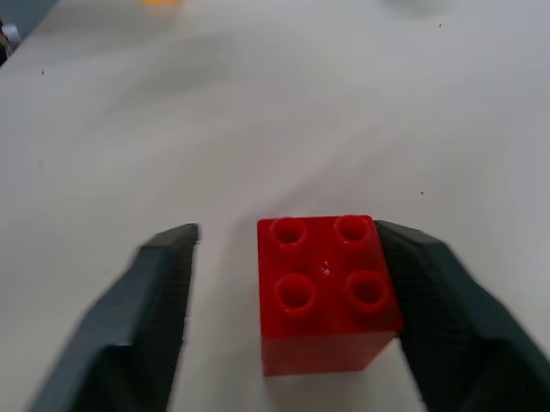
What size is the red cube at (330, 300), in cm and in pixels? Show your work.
True size ≈ 4.5 cm
Opposite edges: (327, 217), (333, 371)
Size in the image = sqrt((333 - 327)^2 + (371 - 217)^2) = 154 px
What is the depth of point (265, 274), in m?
0.089
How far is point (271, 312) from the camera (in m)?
0.083
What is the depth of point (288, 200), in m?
0.145
